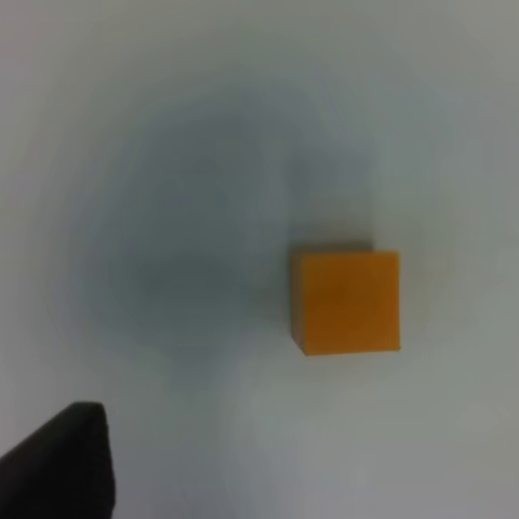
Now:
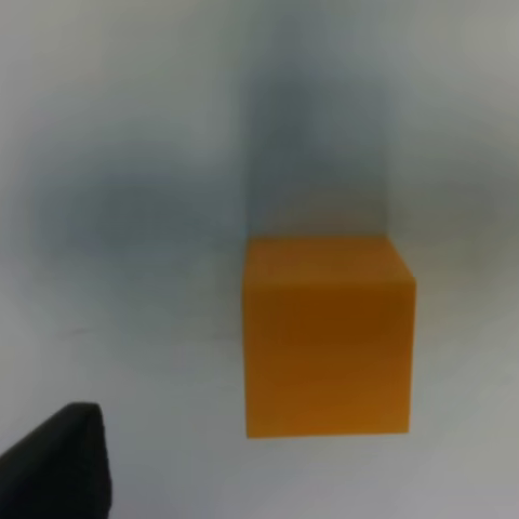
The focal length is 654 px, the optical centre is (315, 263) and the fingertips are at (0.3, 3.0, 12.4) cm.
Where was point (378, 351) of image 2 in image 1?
[377, 295]
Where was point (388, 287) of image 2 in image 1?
[382, 256]
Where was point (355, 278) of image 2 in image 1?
[361, 252]
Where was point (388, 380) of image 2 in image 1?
[383, 312]
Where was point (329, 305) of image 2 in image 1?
[347, 267]
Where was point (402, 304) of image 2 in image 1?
[391, 267]
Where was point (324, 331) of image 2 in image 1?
[345, 284]
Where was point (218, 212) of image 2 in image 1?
[270, 234]
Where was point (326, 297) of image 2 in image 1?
[346, 262]
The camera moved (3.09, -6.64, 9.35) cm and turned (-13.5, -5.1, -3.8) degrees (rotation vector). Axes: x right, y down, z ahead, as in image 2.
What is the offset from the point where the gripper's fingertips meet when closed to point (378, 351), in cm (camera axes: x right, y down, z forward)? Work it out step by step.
Same point in image 1: (377, 295)
Lens distortion: small
Without the rotation = (377, 295) rotated by (13.5, 5.1, 3.8) degrees = (441, 145)
Parallax in y = 145 - 351 = -206 px
Pixels from centre = 145 - 263 = -118 px
Depth = (focal length · move down - pixels from centre · move ahead) / parallax = (654 · (-6.64) - (-118) · 9.35) / (-206) = (-4342.56 - (-1103.3)) / (-206) = -3239.26 / (-206) = 15.7 cm
Right of the camera = (x - centre x) · depth / focal length = (378 - 315) · 15.7 / 654 = 1.5 cm
Down from the camera = (y - centre y) · depth / focal length = (351 - 263) · 15.7 / 654 = 2.1 cm
From the fingertips = (right, down, depth) - fingertips = (1.5, 2.1, 15.7) - (0.3, 3.0, 12.4) = (1.2, -0.9, 3.3) cm
If I closed now, would that point be between the fingertips? no
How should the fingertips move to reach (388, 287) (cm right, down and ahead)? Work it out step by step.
Same point in image 1: (382, 256)
Lens distortion: small
Without the rotation = (382, 256) rotated by (13.5, 5.1, 3.8) degrees = (450, 104)
Parallax in y = 104 - 287 = -183 px
Pixels from centre = 104 - 263 = -159 px
Depth = (focal length · move down - pixels from centre · move ahead) / parallax = (654 · (-6.64) - (-159) · 9.35) / (-183) = (-4342.56 - (-1486.65)) / (-183) = -2855.91 / (-183) = 15.6 cm
Right of the camera = (x - centre x) · depth / focal length = (388 - 315) · 15.6 / 654 = 1.7 cm
Down from the camera = (y - centre y) · depth / focal length = (287 - 263) · 15.6 / 654 = 0.6 cm
From the fingertips = (right, down, depth) - fingertips = (1.7, 0.6, 15.6) - (0.3, 3.0, 12.4) = (1.4, -2.4, 3.2) cm
If I closed now, would that point be between the fingertips? no
